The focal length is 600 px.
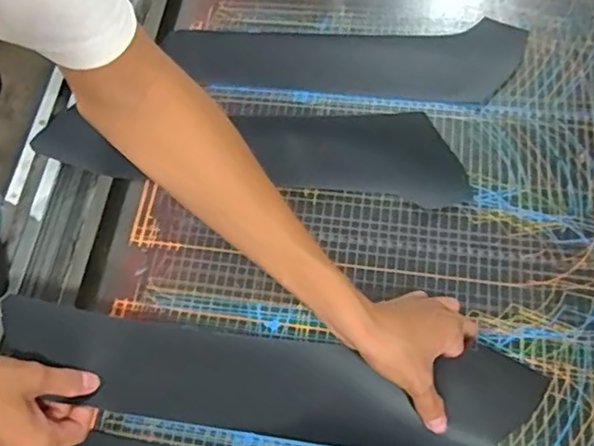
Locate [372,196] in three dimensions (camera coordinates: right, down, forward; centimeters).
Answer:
(7.8, -2.7, 64.2)

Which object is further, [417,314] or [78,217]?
[78,217]

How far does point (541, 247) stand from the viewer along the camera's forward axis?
615 mm

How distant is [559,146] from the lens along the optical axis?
67.0 cm

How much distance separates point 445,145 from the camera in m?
0.67

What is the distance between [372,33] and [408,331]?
0.41 meters

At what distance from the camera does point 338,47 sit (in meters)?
0.74

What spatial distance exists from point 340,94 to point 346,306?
1.049 ft

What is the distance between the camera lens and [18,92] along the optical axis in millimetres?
1005

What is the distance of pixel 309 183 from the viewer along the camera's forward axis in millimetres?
655

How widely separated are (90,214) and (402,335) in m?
0.37

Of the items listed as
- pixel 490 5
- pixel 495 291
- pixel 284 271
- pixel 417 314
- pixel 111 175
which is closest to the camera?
pixel 284 271

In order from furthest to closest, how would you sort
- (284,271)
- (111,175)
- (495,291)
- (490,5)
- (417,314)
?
1. (490,5)
2. (111,175)
3. (495,291)
4. (417,314)
5. (284,271)

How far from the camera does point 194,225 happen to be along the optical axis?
0.62 metres

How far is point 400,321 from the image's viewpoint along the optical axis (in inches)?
19.00

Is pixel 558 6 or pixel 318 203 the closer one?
pixel 318 203

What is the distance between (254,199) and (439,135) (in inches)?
12.23

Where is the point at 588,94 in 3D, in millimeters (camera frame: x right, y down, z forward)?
(320, -141, 702)

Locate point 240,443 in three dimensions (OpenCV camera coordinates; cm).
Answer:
(-5.1, 19.8, 52.5)

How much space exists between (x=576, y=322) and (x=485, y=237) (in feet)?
0.38

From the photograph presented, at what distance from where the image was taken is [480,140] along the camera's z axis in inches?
26.44

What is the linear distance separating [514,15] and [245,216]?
0.49m
